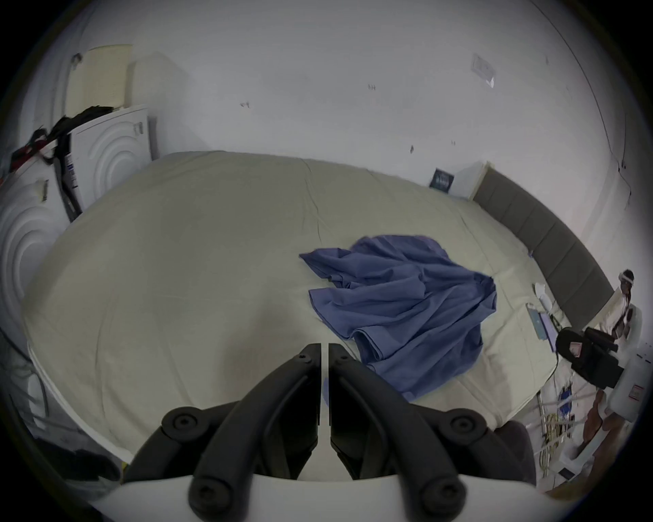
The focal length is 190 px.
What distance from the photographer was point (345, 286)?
314 mm

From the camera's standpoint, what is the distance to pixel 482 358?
10.15 inches

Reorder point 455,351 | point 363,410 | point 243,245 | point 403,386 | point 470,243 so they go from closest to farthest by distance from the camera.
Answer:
point 363,410 → point 403,386 → point 455,351 → point 243,245 → point 470,243

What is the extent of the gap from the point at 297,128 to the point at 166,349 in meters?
1.064

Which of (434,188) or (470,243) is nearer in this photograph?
(470,243)

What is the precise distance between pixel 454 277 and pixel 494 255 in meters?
0.431

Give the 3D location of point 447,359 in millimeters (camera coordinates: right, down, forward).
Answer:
(186, 151, 235)

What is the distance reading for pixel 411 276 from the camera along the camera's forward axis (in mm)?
306

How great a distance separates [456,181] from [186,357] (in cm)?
157.6

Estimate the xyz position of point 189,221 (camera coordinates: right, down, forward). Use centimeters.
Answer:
(-30.9, -9.1, 36.0)

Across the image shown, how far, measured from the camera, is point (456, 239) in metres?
0.562

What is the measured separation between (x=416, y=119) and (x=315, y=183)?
802mm

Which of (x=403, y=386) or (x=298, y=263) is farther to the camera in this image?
(x=298, y=263)

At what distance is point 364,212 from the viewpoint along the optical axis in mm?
536

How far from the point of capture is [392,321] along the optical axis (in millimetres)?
273

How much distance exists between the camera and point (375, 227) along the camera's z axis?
1.601 feet

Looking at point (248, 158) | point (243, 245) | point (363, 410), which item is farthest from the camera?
point (248, 158)

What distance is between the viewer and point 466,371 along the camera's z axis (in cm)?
23.6

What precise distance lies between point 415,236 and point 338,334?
0.939 ft

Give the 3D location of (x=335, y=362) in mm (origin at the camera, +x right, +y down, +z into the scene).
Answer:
(4, 48, 84)

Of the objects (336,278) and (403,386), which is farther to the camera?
(336,278)

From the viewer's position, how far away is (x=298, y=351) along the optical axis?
0.751 ft

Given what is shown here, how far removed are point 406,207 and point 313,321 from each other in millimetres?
561
